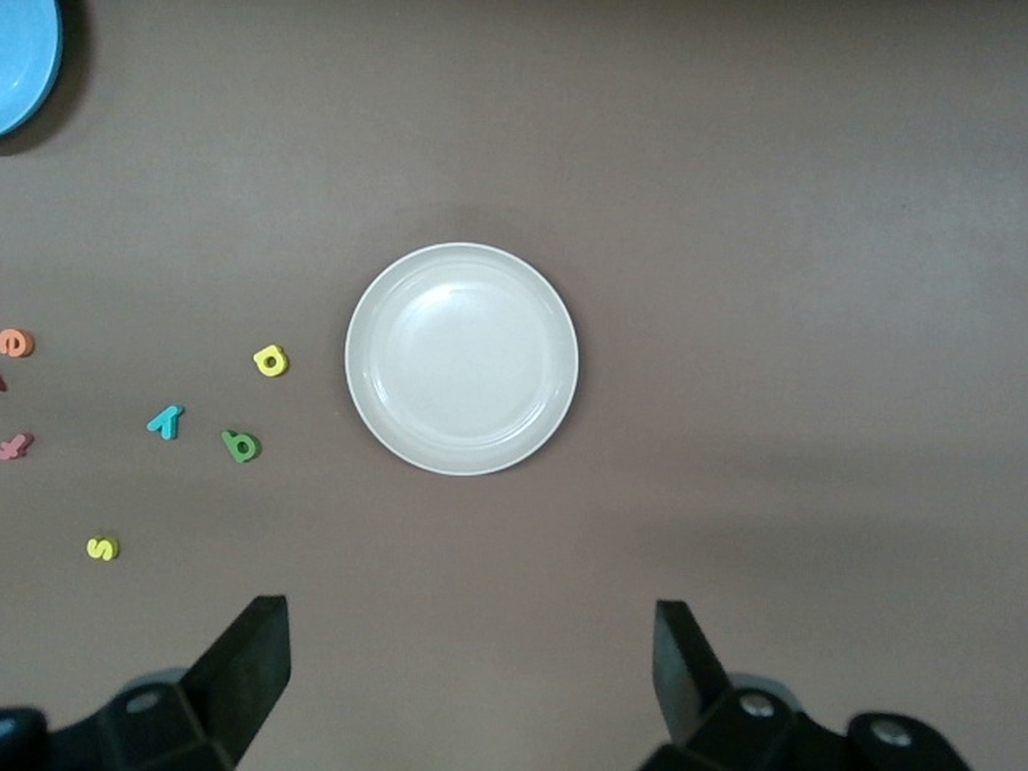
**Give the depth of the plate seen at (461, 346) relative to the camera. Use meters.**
approximately 0.544 meters

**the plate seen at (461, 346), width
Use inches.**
approximately 7.8 inches

